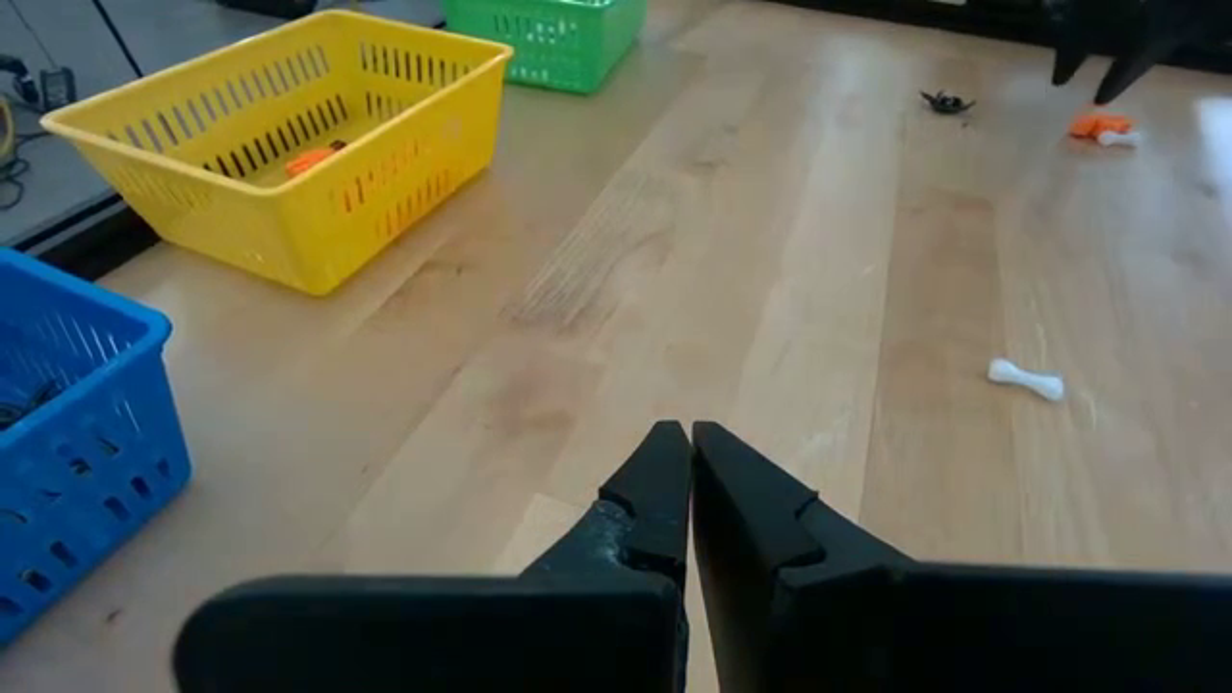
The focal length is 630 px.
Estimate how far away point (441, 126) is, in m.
0.261
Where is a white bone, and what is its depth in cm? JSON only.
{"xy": [1007, 374], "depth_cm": 22.8}
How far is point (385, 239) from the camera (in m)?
0.263
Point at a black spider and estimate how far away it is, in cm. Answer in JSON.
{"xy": [948, 104], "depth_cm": 39.9}
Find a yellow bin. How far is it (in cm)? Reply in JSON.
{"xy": [378, 85], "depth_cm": 32.3}
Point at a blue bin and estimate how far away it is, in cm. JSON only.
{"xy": [97, 470], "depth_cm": 15.1}
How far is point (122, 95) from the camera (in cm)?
24.2
